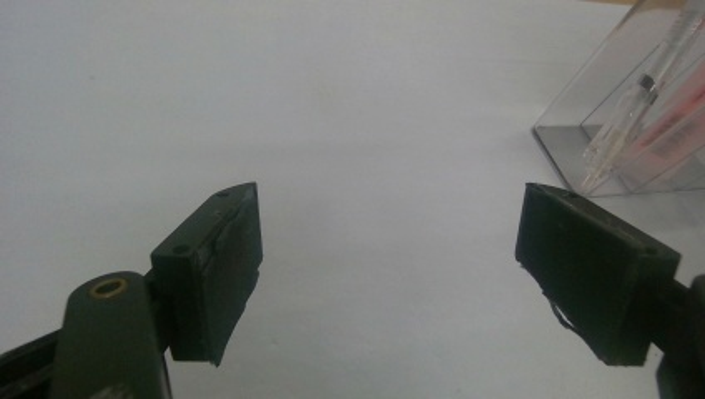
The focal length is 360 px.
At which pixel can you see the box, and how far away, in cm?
(574, 142), 22.9 cm

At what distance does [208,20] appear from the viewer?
23.6cm

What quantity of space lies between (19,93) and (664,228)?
0.358 metres

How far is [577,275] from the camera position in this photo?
7.7 centimetres

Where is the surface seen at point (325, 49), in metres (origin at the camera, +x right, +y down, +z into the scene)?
(-0.019, -0.102, 0.245)

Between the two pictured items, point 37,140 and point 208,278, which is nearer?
point 208,278

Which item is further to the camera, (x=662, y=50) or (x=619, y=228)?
(x=662, y=50)

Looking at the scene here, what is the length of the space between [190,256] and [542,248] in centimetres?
7.9

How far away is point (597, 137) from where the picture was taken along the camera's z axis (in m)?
0.202

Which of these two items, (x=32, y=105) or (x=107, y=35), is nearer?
(x=32, y=105)

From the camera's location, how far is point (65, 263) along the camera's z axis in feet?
0.448

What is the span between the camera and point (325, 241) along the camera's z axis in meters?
0.163

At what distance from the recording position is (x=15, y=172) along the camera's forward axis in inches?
6.02

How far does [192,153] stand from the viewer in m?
0.176

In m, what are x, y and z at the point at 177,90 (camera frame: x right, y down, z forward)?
(-0.096, -0.060, 0.197)

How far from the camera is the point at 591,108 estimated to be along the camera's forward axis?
0.701 feet

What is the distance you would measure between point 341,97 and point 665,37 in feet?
0.537

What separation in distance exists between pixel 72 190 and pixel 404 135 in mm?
165
